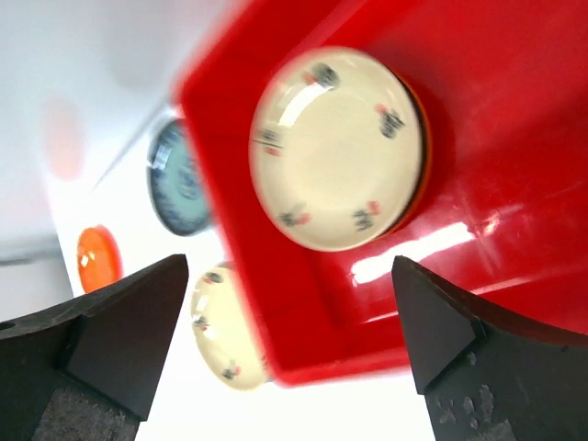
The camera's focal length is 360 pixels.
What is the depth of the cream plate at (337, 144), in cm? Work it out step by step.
Actual size: about 15.0 cm
Edges: (337, 48), (337, 250)
Apparent size = 250 - 48 = 202 px
Depth = focal length * actual size / apparent size = 360 * 15.0 / 202 = 26.7 cm
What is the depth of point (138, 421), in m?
0.107
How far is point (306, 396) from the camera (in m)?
0.382
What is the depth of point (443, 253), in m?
0.276
